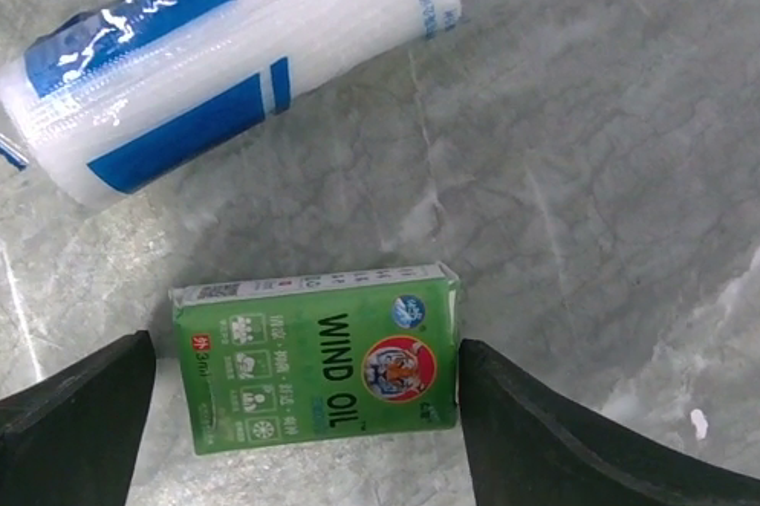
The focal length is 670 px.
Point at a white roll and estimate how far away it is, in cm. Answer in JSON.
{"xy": [168, 69], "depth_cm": 11.1}
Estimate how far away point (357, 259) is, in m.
0.149
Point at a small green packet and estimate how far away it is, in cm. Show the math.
Position in the image: (317, 355)
Edge pixels: (182, 372), (458, 342)
Size in pixels = √((458 − 182)² + (372 − 342)²) = 278 px
Actual size ≈ 5.6 cm
Depth = focal length × actual size / size in pixels = 670 × 5.6 / 278 = 13.5 cm
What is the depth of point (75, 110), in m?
0.113
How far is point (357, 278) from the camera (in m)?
0.138
